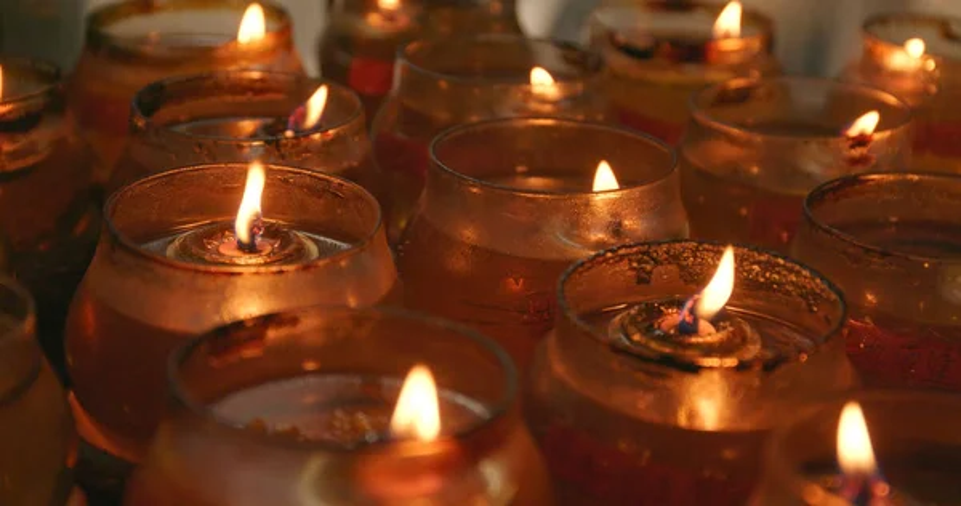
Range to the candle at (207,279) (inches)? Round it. 22 in
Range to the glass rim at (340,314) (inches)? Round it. 20 in
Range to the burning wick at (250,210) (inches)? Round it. 24 in
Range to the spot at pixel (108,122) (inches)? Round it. 31 in
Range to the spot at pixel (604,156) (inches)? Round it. 28 in
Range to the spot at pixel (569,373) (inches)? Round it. 21 in
